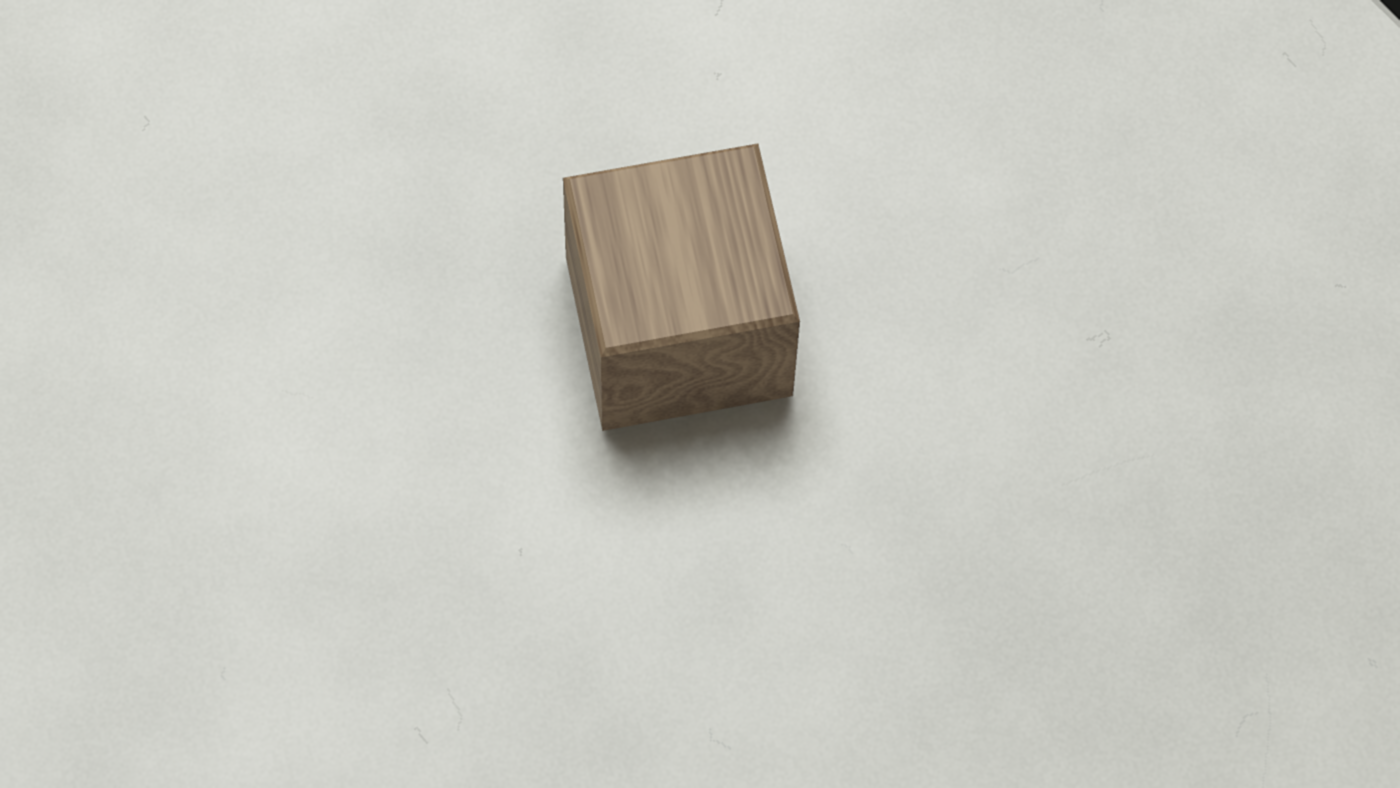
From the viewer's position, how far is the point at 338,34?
0.630m

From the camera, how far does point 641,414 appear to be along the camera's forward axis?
60.0 cm

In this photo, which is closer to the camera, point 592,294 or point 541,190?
point 592,294

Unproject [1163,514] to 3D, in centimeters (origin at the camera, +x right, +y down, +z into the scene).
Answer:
(7.0, 1.8, 60.0)

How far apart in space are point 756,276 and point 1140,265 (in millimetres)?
69

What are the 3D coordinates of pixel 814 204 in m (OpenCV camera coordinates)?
(0.018, -0.029, 0.619)

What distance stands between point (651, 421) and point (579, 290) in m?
0.023

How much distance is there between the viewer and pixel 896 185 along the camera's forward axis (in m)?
0.621

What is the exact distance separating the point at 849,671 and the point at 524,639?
4.8 centimetres

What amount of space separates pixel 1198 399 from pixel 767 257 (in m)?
0.073

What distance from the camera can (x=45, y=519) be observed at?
1.958 feet

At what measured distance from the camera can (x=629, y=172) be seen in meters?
0.588

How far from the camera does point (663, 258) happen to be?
22.94 inches

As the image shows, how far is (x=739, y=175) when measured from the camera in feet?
1.930

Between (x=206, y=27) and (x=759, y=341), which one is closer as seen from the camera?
(x=759, y=341)

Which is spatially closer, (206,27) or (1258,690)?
(1258,690)

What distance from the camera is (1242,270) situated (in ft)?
2.021
